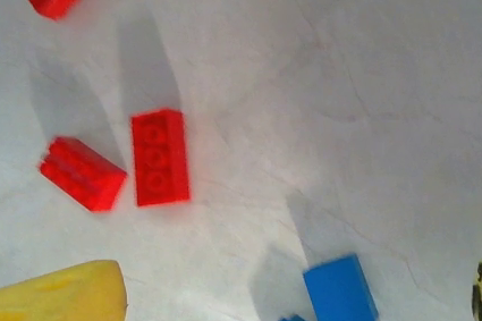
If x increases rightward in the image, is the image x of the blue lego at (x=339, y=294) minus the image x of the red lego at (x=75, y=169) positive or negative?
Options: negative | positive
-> positive
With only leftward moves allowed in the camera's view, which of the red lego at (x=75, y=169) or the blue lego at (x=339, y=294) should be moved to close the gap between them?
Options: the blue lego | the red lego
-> the blue lego
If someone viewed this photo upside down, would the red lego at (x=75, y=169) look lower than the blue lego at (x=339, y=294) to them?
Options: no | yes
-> yes
